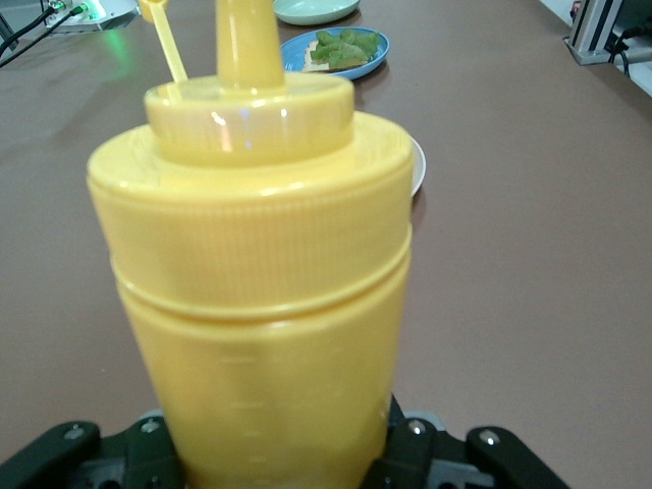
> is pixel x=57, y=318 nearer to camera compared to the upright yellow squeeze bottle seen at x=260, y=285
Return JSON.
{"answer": false}
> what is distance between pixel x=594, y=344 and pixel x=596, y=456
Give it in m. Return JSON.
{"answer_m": 0.082}
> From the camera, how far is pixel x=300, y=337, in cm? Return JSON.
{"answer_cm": 6.7}
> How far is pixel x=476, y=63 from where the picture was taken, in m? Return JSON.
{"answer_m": 0.626}
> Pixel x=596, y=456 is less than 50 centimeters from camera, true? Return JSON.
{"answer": true}
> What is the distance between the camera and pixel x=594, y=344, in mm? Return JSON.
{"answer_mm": 295}
